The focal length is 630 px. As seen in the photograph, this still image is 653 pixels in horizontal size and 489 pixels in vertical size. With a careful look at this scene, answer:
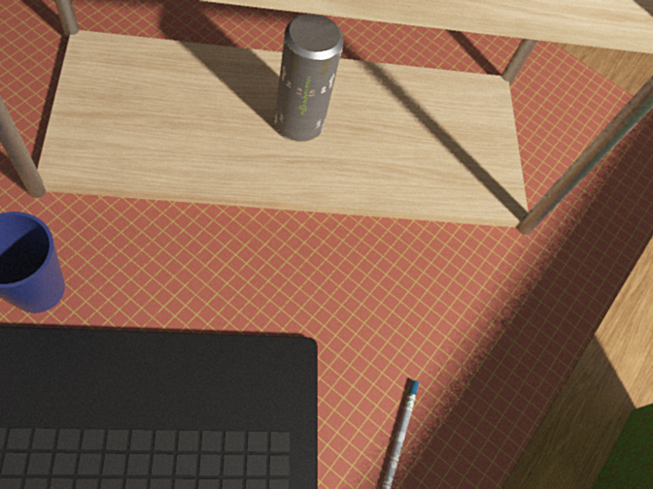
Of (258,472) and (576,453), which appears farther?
(576,453)

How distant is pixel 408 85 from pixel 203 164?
0.834ft

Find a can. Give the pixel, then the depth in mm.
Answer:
(307, 76), 569 mm

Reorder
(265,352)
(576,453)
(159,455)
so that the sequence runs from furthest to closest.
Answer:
(576,453) > (265,352) > (159,455)

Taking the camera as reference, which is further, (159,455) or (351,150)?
(351,150)

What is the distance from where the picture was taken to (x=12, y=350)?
1.755 feet

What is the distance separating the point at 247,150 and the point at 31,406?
310mm

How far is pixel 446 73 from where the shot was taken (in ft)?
2.420

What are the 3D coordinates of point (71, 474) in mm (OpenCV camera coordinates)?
(-202, 183, 501)

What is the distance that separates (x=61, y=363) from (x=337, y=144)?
1.126ft

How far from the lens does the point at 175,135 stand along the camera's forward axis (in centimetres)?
64.8

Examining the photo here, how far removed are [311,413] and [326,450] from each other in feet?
0.114

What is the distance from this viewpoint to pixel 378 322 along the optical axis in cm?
60.6

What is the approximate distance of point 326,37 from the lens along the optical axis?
1.826ft

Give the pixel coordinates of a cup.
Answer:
(16, 259)

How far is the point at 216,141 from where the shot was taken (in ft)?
2.139

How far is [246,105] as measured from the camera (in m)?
0.677

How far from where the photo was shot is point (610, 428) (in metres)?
1.270

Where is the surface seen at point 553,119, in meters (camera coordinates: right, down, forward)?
(0.269, -0.148, 0.748)
